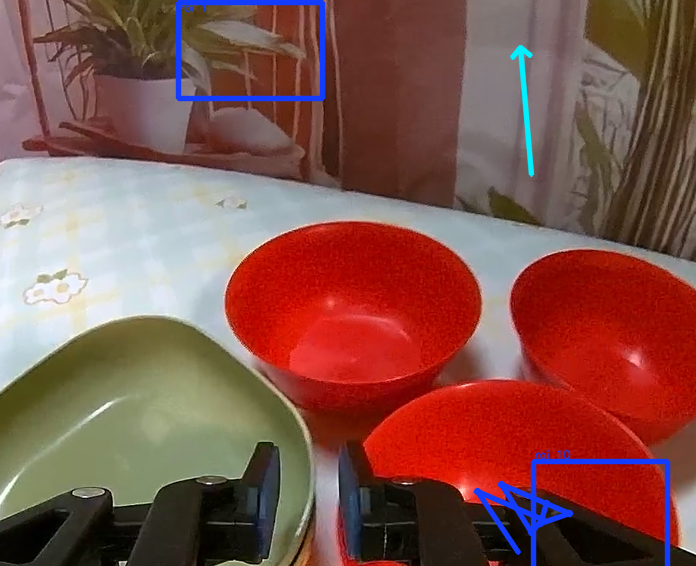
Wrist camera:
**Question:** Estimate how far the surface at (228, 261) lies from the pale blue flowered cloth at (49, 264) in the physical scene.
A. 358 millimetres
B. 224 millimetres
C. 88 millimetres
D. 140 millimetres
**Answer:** D

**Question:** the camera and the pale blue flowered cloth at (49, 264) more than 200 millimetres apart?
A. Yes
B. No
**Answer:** A

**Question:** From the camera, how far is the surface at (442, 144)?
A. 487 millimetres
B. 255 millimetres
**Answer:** A

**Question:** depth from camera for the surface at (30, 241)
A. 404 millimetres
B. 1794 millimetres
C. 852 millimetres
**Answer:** A

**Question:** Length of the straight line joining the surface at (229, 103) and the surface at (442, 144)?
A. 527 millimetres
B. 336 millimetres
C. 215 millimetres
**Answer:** C

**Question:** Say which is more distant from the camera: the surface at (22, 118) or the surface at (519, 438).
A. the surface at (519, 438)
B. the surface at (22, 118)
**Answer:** B

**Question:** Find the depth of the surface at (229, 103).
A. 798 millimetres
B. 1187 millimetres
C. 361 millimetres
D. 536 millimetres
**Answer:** D

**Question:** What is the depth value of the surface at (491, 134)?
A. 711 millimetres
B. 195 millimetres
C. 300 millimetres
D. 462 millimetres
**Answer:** D

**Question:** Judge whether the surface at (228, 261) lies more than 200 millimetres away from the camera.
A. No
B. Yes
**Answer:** B

